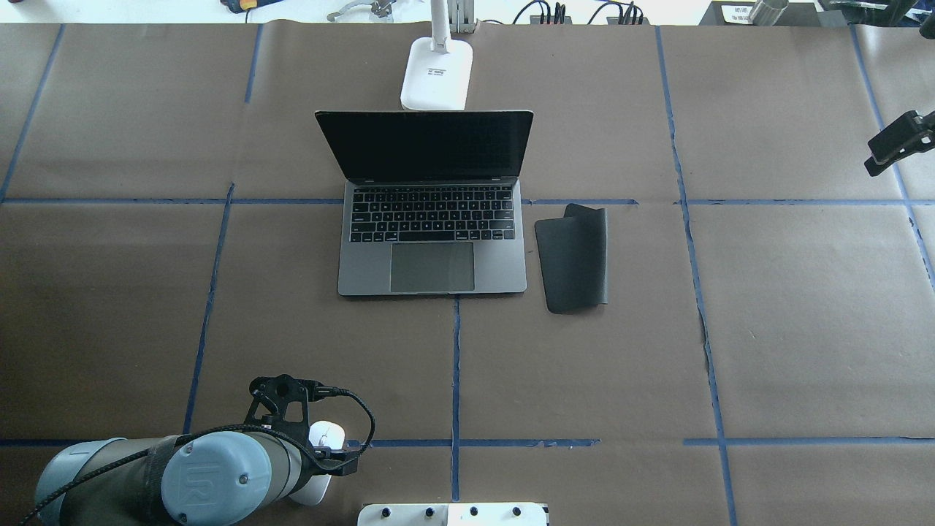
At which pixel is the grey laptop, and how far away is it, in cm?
(432, 204), 89.0 cm
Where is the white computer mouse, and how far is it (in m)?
(322, 434), 0.739 m
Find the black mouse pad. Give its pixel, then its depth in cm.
(573, 245), 86.2 cm
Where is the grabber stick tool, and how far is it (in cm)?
(381, 8), 116.8 cm
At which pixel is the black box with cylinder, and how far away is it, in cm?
(760, 12), 107.8 cm
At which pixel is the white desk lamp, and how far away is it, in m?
(436, 76), 0.969 m
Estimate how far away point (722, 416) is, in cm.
77.2
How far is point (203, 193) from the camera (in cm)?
89.8
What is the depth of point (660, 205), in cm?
89.9
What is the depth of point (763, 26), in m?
1.04
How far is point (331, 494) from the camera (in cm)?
73.0
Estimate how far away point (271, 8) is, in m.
1.19
